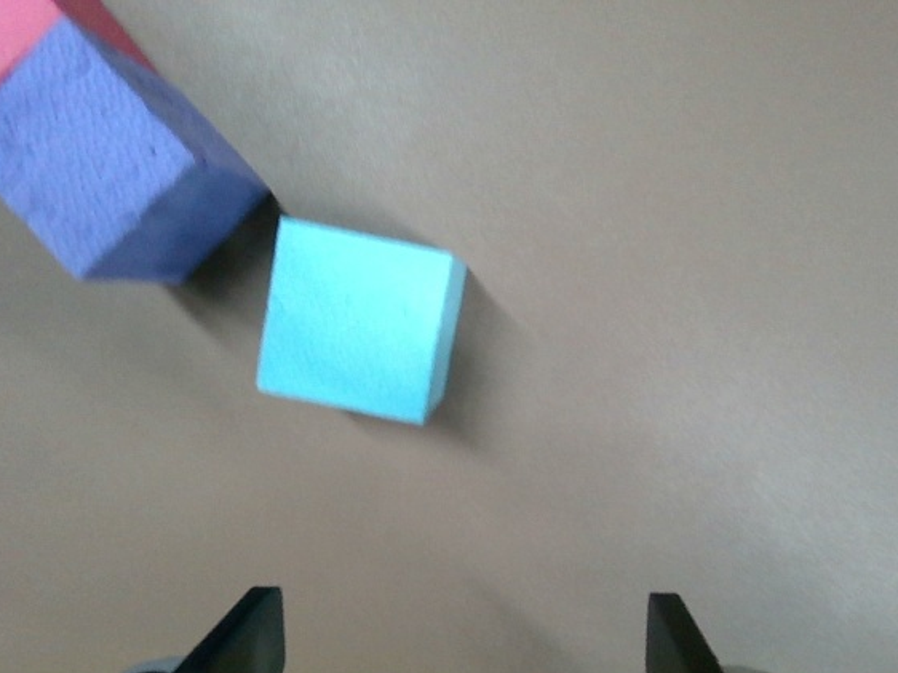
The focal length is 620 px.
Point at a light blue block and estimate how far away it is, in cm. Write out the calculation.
Position in the image: (360, 320)
Opposite edges: (340, 408), (376, 237)
Size in pixels = √((376 - 340)² + (408 - 237)²) = 175 px
Physical size ≈ 5.9 cm
Distance = focal length × physical size / size in pixels = 620 × 5.9 / 175 = 20.9 cm
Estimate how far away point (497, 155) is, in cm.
26.1
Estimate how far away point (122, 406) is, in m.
0.277
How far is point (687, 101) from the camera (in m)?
0.257
